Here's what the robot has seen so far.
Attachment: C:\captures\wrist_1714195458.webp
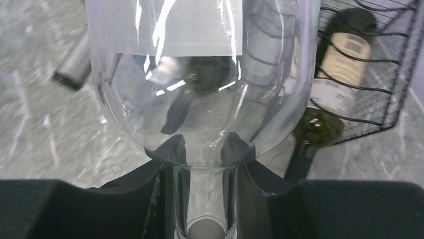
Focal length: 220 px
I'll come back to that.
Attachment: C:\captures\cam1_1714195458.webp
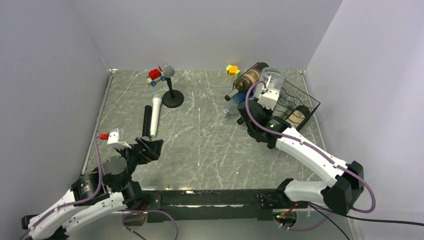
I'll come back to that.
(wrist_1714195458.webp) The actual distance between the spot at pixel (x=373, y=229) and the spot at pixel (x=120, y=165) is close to 37.2 cm.
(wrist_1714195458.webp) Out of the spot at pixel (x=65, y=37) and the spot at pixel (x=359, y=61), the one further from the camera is the spot at pixel (x=65, y=37).
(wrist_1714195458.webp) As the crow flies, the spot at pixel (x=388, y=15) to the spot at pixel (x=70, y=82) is 49.3 cm.
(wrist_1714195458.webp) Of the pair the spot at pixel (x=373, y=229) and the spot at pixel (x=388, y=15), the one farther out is the spot at pixel (x=388, y=15).
